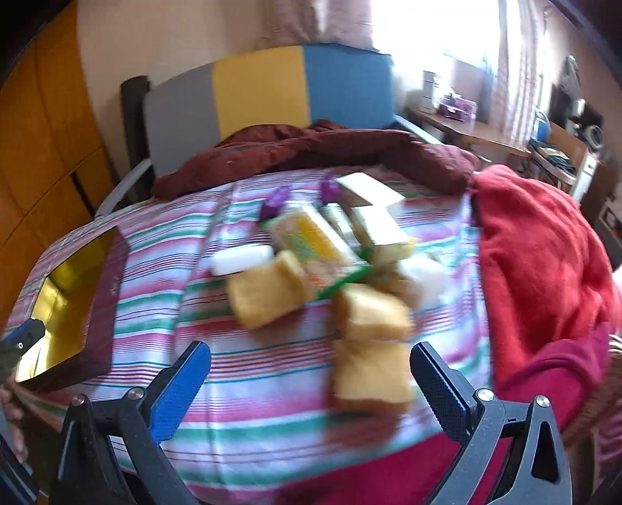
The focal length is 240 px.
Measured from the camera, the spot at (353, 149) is 45 cm away.
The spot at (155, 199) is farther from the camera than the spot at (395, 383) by 32 cm.
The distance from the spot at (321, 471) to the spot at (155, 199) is 62 cm.
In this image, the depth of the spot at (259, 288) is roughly 22 cm.
